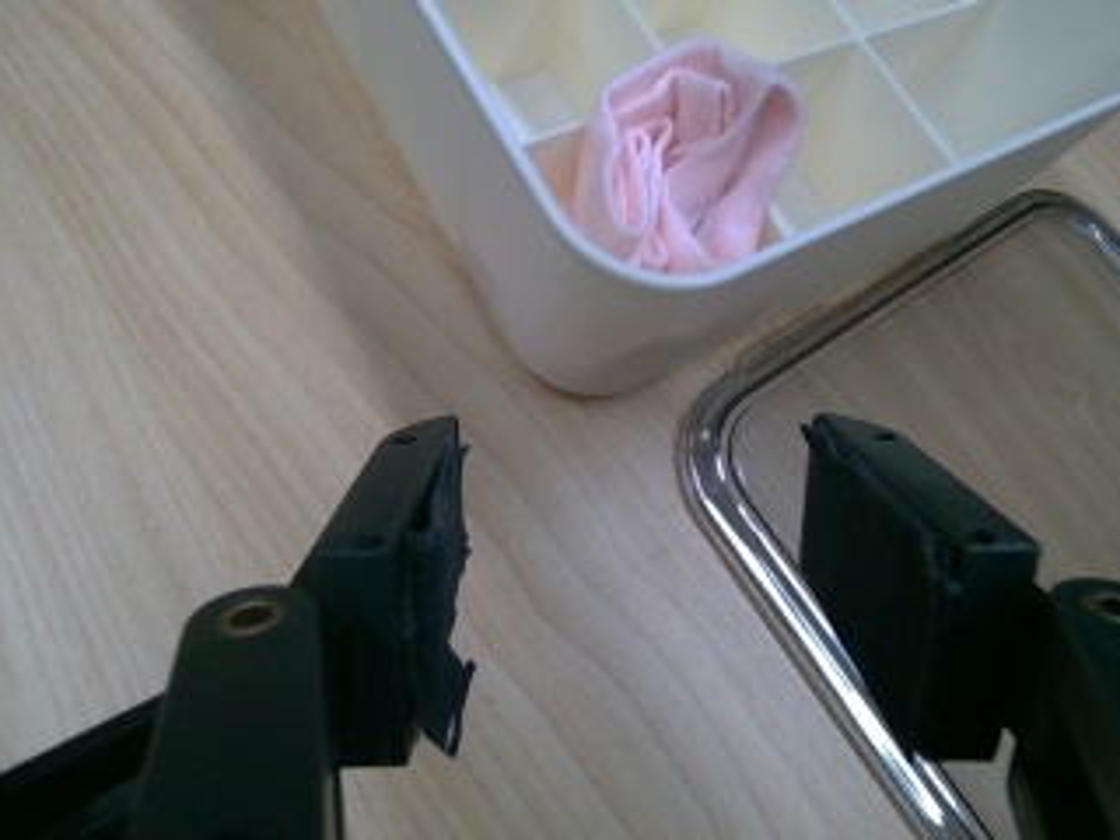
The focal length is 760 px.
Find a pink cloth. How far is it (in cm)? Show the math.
Location: (698, 120)
Edges: (593, 120), (771, 193)
Size in pixels = √((771 − 593)² + (193 − 120)²) = 192 px
Real size ≈ 4.7 cm
Distance = focal length × real size / size in pixels = 760 × 4.7 / 192 = 18.6 cm
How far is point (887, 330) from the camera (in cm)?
24.6
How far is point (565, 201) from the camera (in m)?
0.210
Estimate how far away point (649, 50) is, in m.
0.205
